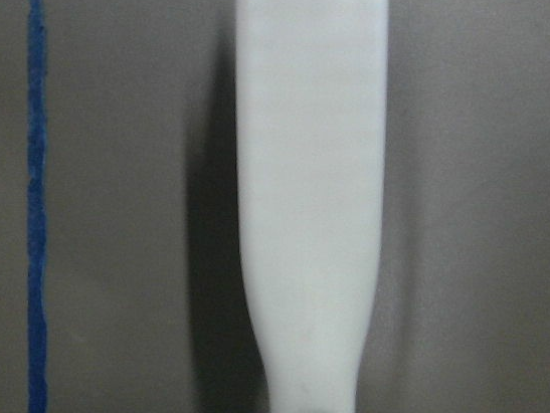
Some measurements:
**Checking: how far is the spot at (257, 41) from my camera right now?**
Roughly 0.116 meters.

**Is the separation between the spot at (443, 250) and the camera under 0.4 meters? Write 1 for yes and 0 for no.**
1

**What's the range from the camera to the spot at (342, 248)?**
Roughly 0.119 meters.

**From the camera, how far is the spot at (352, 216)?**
0.120 meters from the camera.

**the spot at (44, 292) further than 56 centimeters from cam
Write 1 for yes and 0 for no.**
0

